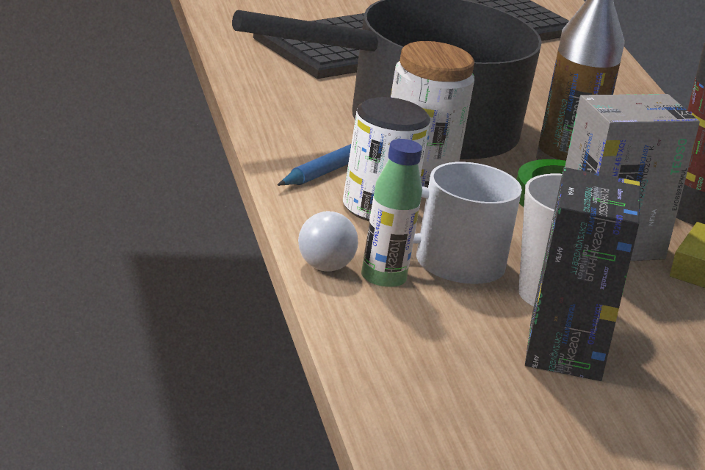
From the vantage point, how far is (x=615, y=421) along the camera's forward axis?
1621mm

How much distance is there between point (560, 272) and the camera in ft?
5.367

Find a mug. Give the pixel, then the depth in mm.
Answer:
(466, 225), 1778 mm

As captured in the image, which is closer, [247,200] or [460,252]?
[460,252]

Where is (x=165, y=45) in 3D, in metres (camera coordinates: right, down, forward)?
(-0.387, -0.392, 3.896)

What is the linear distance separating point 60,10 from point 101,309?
1252 millimetres

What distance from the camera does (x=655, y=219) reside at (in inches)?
74.15

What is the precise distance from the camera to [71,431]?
2.601 metres

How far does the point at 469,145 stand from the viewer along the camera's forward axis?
2.056 m

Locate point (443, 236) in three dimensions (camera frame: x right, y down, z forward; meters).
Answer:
(0.087, 0.002, 1.792)

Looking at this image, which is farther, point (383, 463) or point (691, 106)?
point (691, 106)

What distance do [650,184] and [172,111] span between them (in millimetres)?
1871

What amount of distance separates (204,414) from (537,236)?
1.046 metres

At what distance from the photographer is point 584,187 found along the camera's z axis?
165.3 centimetres

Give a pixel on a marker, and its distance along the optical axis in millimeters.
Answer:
(318, 167), 1954 millimeters

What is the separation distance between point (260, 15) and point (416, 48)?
6.57 inches

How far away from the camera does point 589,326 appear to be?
5.428ft

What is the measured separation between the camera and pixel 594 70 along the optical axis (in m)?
2.010

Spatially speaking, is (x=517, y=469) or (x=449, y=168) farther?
(x=449, y=168)
